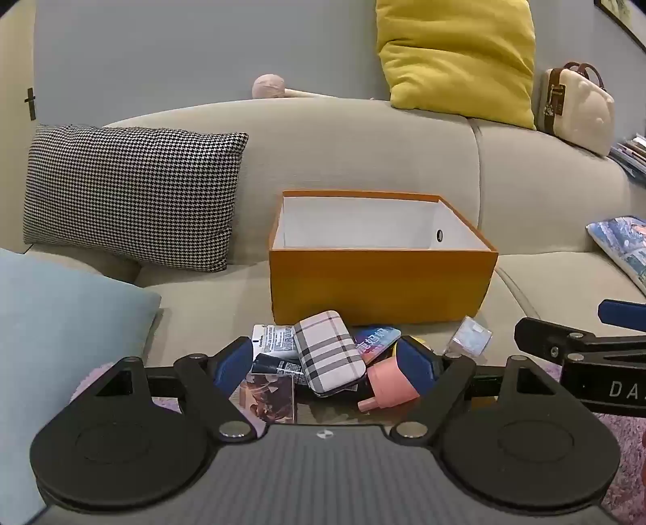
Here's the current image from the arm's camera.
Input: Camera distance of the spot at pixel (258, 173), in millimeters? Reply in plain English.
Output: In camera coordinates, the spot at pixel (258, 173) has a depth of 504 mm.
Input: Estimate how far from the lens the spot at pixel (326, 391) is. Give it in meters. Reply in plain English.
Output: The z-distance from the camera to the spot at pixel (326, 391) is 0.271 m.
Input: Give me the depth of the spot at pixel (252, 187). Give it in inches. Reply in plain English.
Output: Measured from the camera, the spot at pixel (252, 187) is 20.0 in away.
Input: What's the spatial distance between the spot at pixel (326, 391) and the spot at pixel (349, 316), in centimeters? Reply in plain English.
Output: The vector from the spot at pixel (326, 391) to the spot at pixel (349, 316) has a length of 12.5 cm.
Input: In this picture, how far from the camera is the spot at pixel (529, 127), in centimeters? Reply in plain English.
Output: The z-distance from the camera to the spot at pixel (529, 127) is 57.1 cm.
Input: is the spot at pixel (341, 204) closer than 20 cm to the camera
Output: no
